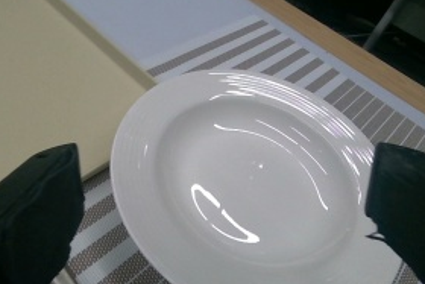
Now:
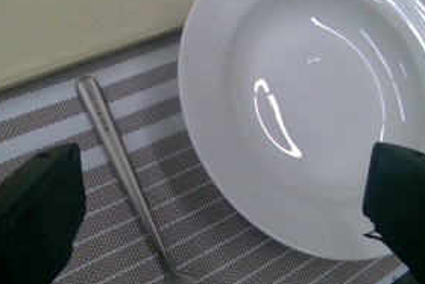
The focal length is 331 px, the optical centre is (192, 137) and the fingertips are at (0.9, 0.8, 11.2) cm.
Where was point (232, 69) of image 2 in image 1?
[165, 182]
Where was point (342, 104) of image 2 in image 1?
[273, 182]
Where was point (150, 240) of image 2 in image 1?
out of view
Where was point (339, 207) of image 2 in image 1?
[313, 269]
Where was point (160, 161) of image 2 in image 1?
out of view
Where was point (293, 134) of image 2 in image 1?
[244, 223]
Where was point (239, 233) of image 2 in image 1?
out of view
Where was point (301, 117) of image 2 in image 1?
[244, 206]
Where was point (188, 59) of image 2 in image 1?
[121, 184]
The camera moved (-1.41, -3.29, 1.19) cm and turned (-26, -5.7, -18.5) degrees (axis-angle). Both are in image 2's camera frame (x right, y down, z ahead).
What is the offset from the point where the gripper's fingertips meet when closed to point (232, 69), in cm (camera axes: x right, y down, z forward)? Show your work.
Match in image 1: (165, 182)
Lens distortion: small
Without the rotation = (165, 182) rotated by (26, 5.7, 18.5) degrees = (209, 24)
Shift in y = 24 − 69 = -45 px
Pixels from centre = 24 − 137 = -113 px
Depth = (focal length × move down − pixels from centre × move ahead) ÷ shift = (331 × (-3.29) − (-113) × 1.19) ÷ (-45) = (-1088.99 − (-134.47)) ÷ (-45) = -954.52 ÷ (-45) = 21.2 cm
Right of the camera = (x − centre x) × depth ÷ focal length = (232 − 192) × 21.2 ÷ 331 = 2.6 cm
Down from the camera = (y − centre y) × depth ÷ focal length = (69 − 137) × 21.2 ÷ 331 = -4.4 cm
From the fingertips = (right, down, depth) − fingertips = (2.6, -4.4, 21.2) − (0.9, 0.8, 11.2) = (1.7, -5.2, 10.0) cm
Would the fingertips close on that exact spot? no
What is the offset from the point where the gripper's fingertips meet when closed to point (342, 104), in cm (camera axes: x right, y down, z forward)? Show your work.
Match in image 1: (273, 182)
Lens distortion: small
Without the rotation = (273, 182) rotated by (26, 5.7, 18.5) degrees = (317, 61)
Shift in y = 61 − 104 = -43 px
Pixels from centre = 61 − 137 = -76 px
Depth = (focal length × move down − pixels from centre × move ahead) ÷ shift = (331 × (-3.29) − (-76) × 1.19) ÷ (-43) = (-1088.99 − (-90.44)) ÷ (-43) = -998.55 ÷ (-43) = 23.2 cm
Right of the camera = (x − centre x) × depth ÷ focal length = (342 − 192) × 23.2 ÷ 331 = 10.5 cm
Down from the camera = (y − centre y) × depth ÷ focal length = (104 − 137) × 23.2 ÷ 331 = -2.3 cm
From the fingertips = (right, down, depth) − fingertips = (10.5, -2.3, 23.2) − (0.9, 0.8, 11.2) = (9.6, -3.1, 12.0) cm
Would the fingertips close on that exact spot? no
